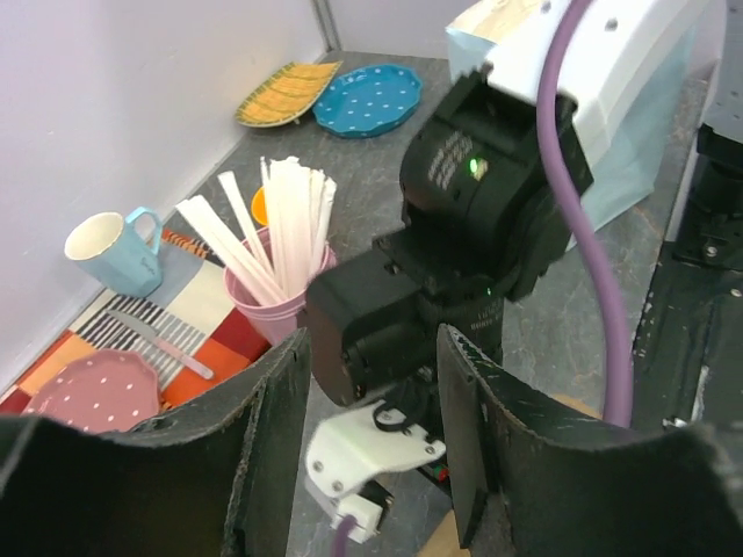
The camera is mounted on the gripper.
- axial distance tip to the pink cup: 16 centimetres.
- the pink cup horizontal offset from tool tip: 10 centimetres left.
